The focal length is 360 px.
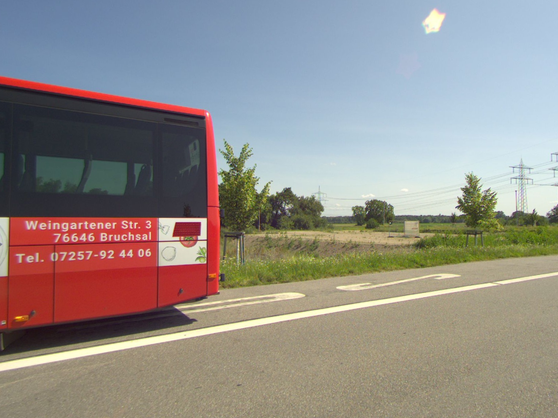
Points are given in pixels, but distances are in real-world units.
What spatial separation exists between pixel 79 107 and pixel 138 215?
1.39 m

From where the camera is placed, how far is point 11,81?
406cm

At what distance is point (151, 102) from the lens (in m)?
4.76

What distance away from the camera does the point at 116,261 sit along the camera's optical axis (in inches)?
173

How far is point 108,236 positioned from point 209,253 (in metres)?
1.29

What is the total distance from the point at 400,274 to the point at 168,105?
6622mm

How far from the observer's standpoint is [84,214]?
168 inches

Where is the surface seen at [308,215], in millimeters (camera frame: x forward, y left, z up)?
(78658, -6635, -1419)

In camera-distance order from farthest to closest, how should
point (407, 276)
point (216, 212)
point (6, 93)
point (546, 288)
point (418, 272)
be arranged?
point (418, 272), point (407, 276), point (546, 288), point (216, 212), point (6, 93)

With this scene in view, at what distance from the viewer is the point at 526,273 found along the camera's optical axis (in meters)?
8.69

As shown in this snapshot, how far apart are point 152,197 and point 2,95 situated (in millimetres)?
1824

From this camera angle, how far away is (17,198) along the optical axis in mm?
4000

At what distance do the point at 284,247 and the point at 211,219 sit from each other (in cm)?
3317

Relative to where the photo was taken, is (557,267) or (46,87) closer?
(46,87)

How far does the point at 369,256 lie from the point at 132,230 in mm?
8675

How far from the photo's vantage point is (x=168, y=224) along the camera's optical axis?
186 inches

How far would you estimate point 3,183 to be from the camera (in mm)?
3913

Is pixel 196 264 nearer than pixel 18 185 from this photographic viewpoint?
No

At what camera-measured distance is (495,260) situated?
1163 centimetres

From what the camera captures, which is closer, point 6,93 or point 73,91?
point 6,93

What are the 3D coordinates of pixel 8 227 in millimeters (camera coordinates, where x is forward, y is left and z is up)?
(3900, 2883, -189)

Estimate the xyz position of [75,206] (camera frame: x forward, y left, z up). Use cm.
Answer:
(421, 236, 3)

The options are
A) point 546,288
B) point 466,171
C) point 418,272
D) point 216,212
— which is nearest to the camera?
point 216,212
